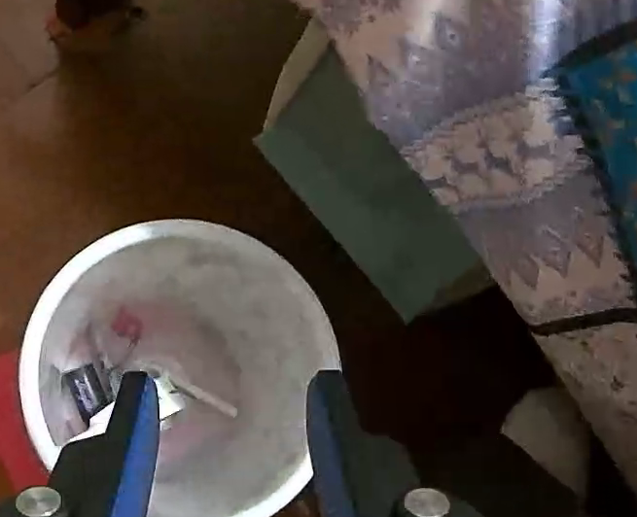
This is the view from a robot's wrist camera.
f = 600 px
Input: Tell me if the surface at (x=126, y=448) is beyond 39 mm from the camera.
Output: yes
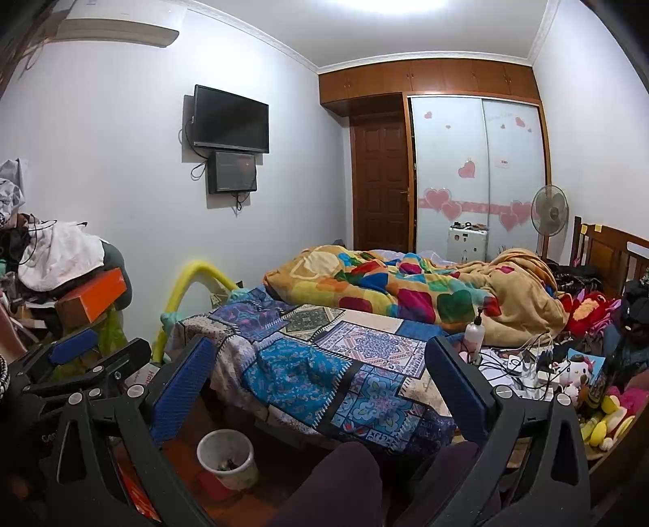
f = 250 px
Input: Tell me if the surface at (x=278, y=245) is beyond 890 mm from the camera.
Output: yes
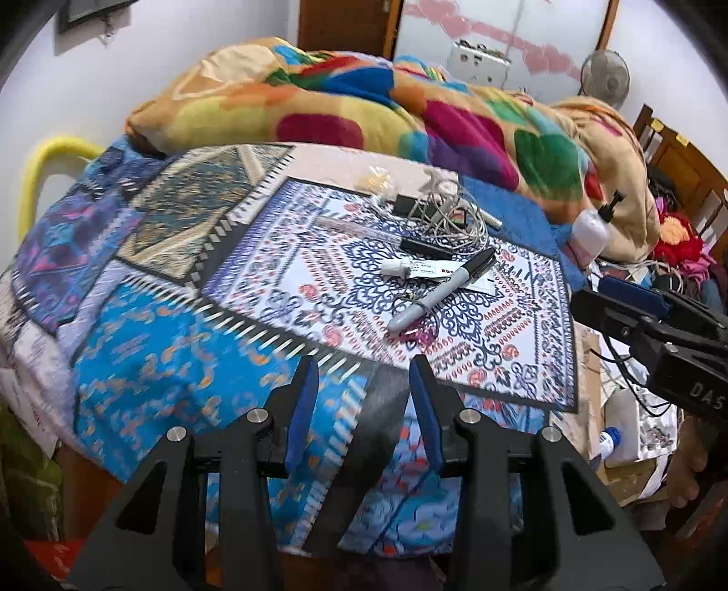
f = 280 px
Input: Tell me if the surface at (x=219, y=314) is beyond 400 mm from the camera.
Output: no
